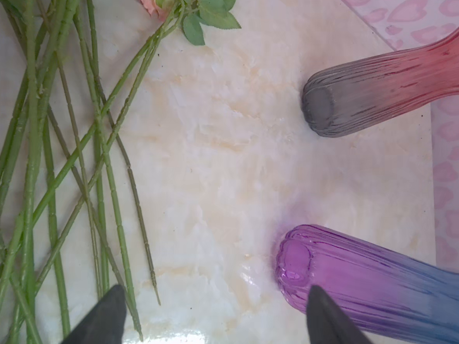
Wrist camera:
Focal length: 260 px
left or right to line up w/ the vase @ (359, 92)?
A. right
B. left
A. right
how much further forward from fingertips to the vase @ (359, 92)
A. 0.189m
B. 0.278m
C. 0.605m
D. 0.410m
B. 0.278m
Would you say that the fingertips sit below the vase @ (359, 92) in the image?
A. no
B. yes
B. yes
